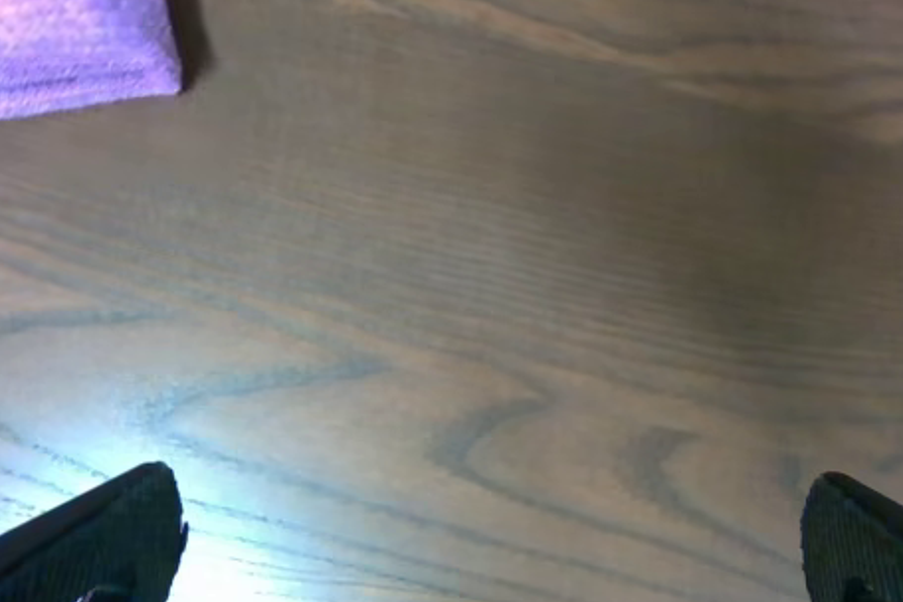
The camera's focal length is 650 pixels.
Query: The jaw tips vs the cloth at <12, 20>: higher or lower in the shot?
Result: In the shot, the jaw tips appear lower than the cloth at <12, 20>.
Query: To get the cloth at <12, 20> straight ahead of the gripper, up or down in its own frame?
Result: Move up.
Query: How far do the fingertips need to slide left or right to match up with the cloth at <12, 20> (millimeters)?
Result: Something like 211 mm to the left.
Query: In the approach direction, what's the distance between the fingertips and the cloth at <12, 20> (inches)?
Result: I'd say 9.1 in.
